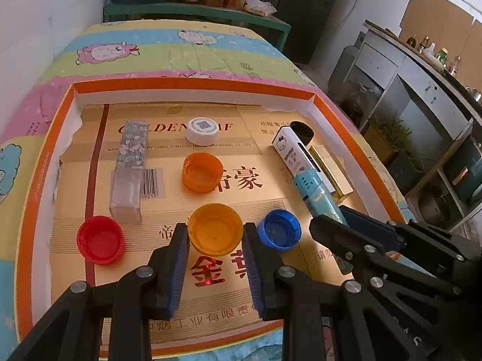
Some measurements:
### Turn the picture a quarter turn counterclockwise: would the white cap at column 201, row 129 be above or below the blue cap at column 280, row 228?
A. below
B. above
A.

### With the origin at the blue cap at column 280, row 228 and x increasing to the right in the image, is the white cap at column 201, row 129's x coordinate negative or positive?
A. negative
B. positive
A.

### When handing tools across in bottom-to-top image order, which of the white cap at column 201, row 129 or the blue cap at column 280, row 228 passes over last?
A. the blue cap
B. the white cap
B.

